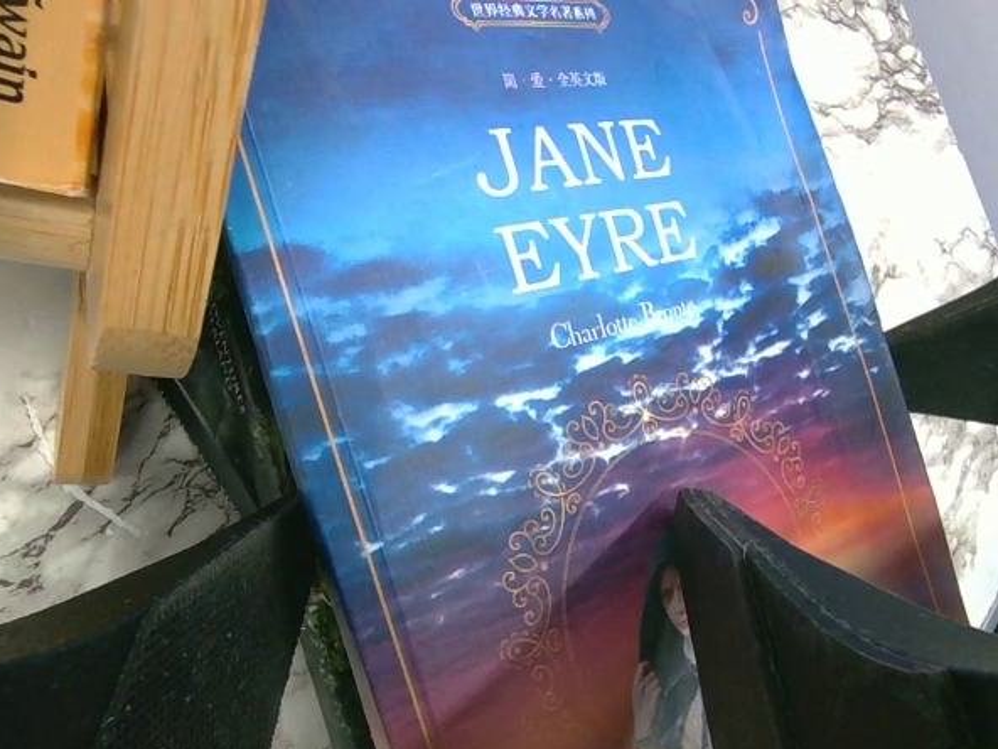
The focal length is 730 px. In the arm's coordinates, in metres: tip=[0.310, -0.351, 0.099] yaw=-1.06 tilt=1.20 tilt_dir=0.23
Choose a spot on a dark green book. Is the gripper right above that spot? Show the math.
Dark green book: at (219, 405)
Spot straight below the gripper: (497, 504)
Gap right in the image ≈ -0.040 m
Gap up in the image ≈ 0.028 m
Image right, in the arm's axes = (cos(yaw), sin(yaw)) = (cos(-1.06), sin(-1.06)) = (0.489, -0.872)
Image up, in the arm's axes = (-sin(yaw), cos(yaw)) = (0.872, 0.489)
Move = gap right * image right + gap up * image up = -0.040 * (0.489, -0.872) + 0.028 * (0.872, 0.489) = (0.005, 0.049) m
New position = tip + move = (0.310, -0.351) + (0.005, 0.049) = (0.315, -0.302) m
Distance to move = sqrt(0.005^2 + 0.049^2) = 0.049 m
Lined up (within 0.02 m)? 0.049 >= 0.02, so no
